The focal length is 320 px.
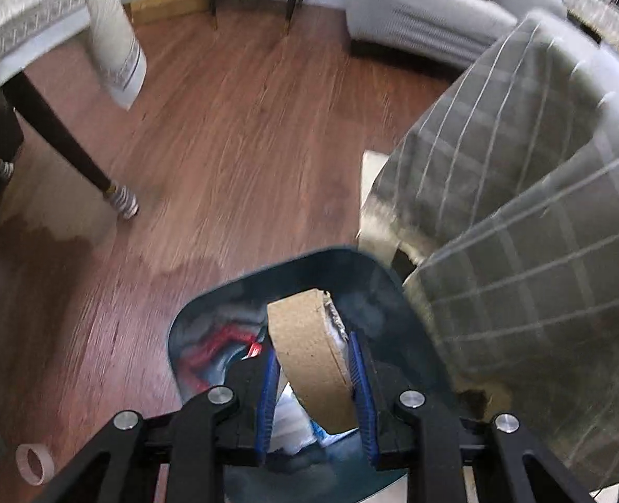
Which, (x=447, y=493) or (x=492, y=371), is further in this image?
(x=492, y=371)

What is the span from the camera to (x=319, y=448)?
0.426 metres

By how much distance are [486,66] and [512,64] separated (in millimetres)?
37

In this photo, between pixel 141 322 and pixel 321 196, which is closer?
pixel 141 322

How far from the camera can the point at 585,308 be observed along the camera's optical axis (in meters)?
0.125

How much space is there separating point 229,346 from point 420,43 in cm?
104.8

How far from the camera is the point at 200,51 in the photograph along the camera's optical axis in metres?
0.934

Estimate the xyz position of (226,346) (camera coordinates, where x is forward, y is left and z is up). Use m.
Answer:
(0.456, 0.125, -0.143)

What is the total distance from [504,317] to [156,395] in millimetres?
525

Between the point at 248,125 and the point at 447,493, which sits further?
the point at 248,125

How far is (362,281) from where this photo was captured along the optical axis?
340 millimetres

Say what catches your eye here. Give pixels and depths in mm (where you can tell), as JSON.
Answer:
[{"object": "cork-coloured disc", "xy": [310, 369], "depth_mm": 99}, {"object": "open dark blue bin", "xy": [401, 322], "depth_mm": 312}, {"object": "tape roll", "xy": [34, 464]}]

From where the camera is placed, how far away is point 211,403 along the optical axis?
0.074 m

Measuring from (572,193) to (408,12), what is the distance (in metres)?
0.976

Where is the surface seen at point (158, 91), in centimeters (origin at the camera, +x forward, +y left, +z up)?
(81.1, 46.1, 48.7)

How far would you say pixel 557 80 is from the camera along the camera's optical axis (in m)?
0.133

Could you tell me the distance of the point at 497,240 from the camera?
173 mm

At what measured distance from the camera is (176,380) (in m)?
0.233
